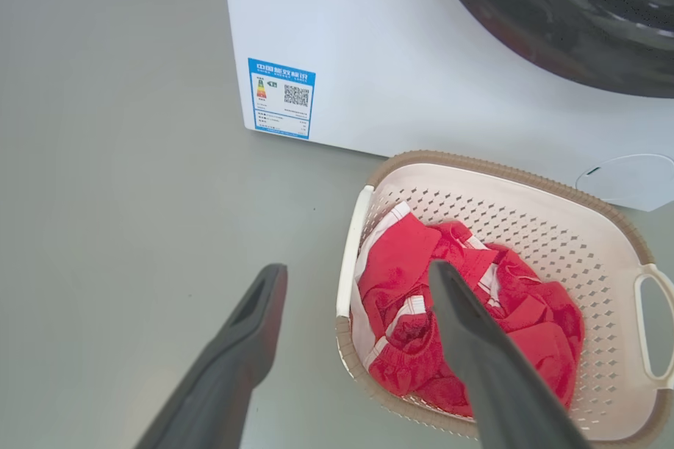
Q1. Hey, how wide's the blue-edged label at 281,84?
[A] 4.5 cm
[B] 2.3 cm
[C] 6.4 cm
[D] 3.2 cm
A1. [C]

